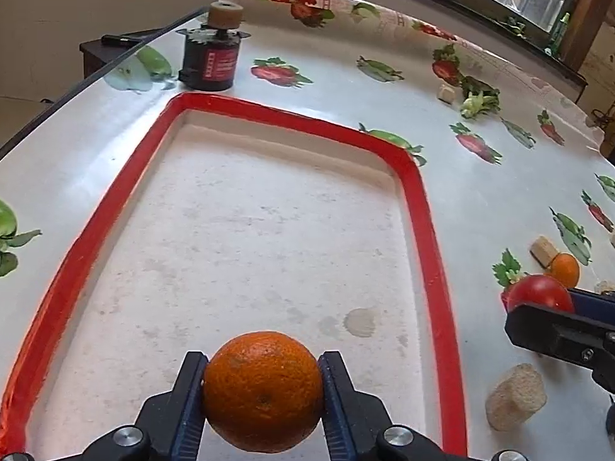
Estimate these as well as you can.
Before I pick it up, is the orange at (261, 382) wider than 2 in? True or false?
False.
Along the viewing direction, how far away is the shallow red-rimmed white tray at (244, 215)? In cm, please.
25.9 cm.
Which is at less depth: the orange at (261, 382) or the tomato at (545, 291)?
The orange.
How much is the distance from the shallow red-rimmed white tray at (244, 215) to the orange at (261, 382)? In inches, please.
6.8 in.
